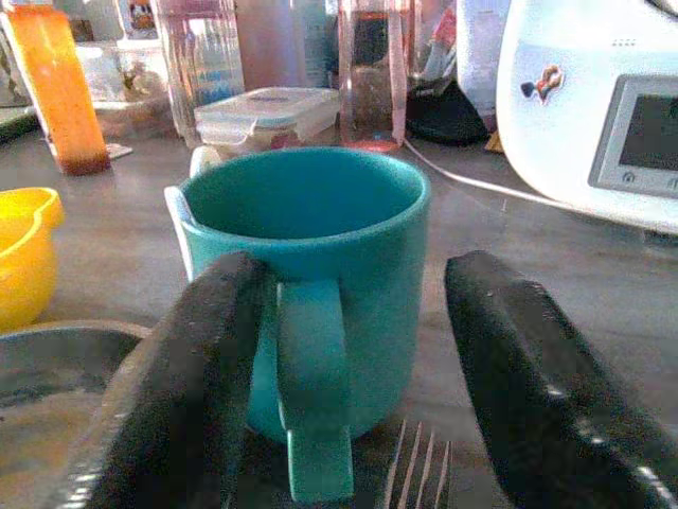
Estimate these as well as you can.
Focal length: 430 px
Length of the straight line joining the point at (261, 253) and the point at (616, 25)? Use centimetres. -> 32.6 centimetres
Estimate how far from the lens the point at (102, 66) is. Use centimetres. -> 52.0 centimetres
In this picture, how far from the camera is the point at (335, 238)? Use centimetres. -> 10.9 centimetres
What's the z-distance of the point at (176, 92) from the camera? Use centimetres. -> 53.4 centimetres
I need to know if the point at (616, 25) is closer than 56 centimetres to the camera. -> yes
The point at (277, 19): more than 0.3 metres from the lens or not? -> yes
